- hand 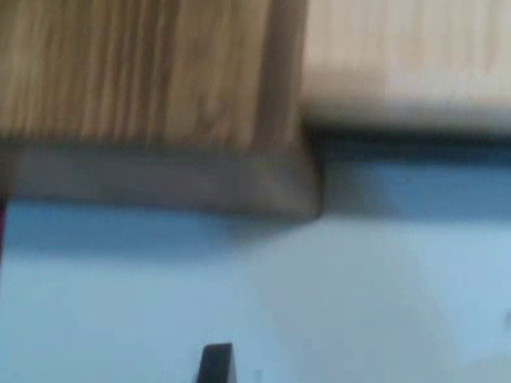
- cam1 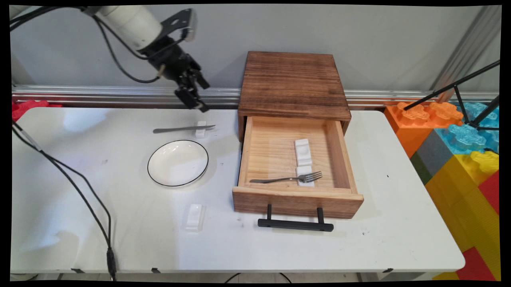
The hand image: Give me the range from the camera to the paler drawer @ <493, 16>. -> 16.0 inches, roughly.
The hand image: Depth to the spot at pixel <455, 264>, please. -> It's 15.7 inches away.
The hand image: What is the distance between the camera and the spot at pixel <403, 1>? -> Looks like 16.2 inches.
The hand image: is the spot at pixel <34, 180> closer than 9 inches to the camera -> Nope
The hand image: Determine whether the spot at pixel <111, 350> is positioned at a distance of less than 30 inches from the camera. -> Yep
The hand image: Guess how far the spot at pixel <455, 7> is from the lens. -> About 16.1 inches from the camera.
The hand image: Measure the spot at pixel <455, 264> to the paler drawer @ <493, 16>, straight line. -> About 5.0 inches apart.
